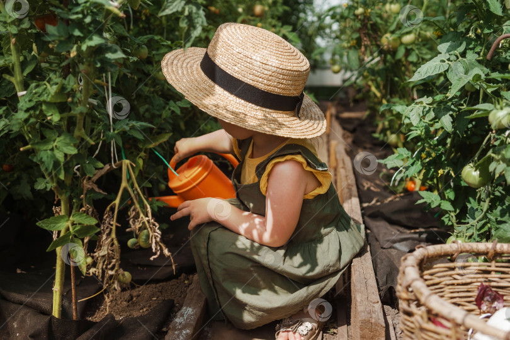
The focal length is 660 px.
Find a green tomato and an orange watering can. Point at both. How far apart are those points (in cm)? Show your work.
Green tomato: at (476, 175), depth ≈ 124.4 cm
Orange watering can: at (198, 181), depth ≈ 144.0 cm
Offset in the image plane ≈ 54.1 cm
Depth offset = 144.0 − 124.4 = 19.6 cm
Straight-line distance = √(offset in the image plane² + depth offset²) = √(54.1² + 19.6²) = 57.5 cm
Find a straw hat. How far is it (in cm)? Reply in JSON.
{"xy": [248, 82], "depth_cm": 125.4}
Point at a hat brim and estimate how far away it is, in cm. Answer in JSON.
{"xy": [237, 106], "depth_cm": 126.3}
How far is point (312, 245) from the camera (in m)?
1.365
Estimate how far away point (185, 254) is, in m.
1.583
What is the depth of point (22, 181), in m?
1.427
